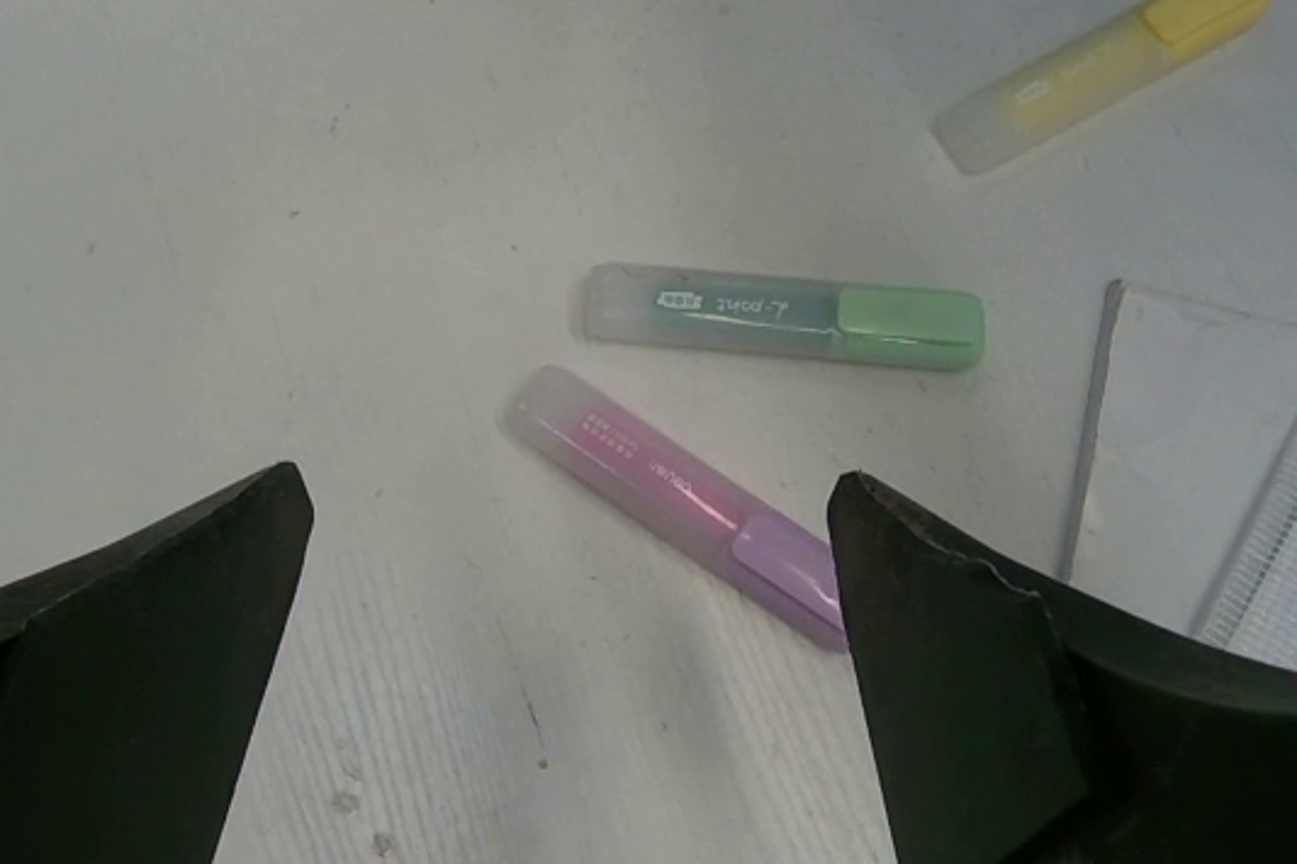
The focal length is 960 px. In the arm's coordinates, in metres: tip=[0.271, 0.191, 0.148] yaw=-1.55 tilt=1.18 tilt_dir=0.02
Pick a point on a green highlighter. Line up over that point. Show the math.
Green highlighter: at (636, 303)
Where the gripper would land: (579, 578)
Gap right in the picture ≈ 0.016 m
Gap up in the picture ≈ 0.080 m
Picture right, in the arm's axes = (cos(yaw), sin(yaw)) = (cos(-1.55), sin(-1.55)) = (0.021, -1.000)
Picture up, in the arm's axes = (-sin(yaw), cos(yaw)) = (1.000, 0.021)
Move = gap right × picture right + gap up × picture up = 0.016 × (0.021, -1.000) + 0.080 × (1.000, 0.021) = (0.080, -0.014) m
New position = tip + move = (0.271, 0.191) + (0.080, -0.014) = (0.351, 0.177) m
Distance to move = √(0.080² + (-0.014)²) = 0.081 m
Lined up before the move (within 0.02 m)? 0.081 ≥ 0.02, so no
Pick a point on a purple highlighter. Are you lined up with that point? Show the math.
Purple highlighter: at (587, 434)
Where the gripper would land: (579, 578)
Gap right in the picture ≈ 0.002 m
Gap up in the picture ≈ 0.040 m
Picture right, in the arm's axes = (cos(yaw), sin(yaw)) = (cos(-1.55), sin(-1.55)) = (0.021, -1.000)
Picture up, in the arm's axes = (-sin(yaw), cos(yaw)) = (1.000, 0.021)
Move = gap right × picture right + gap up × picture up = 0.002 × (0.021, -1.000) + 0.040 × (1.000, 0.021) = (0.040, -0.001) m
New position = tip + move = (0.271, 0.191) + (0.040, -0.001) = (0.311, 0.190) m
Distance to move = √(0.040² + (-0.001)²) = 0.040 m
Lined up (within 0.02 m)? 0.040 ≥ 0.02, so no
